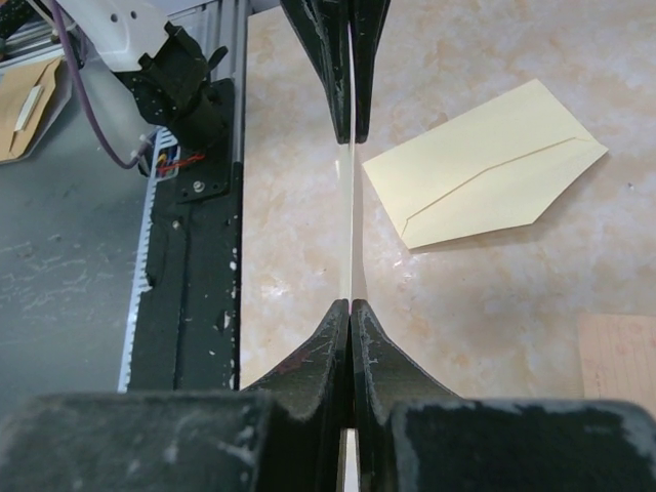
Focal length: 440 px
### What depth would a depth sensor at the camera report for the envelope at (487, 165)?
17.7 inches.

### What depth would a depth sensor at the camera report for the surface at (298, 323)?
17.3 inches.

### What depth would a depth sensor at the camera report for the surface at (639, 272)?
14.0 inches.

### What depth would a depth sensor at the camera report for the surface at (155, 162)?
24.0 inches.

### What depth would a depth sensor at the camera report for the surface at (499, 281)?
15.5 inches.

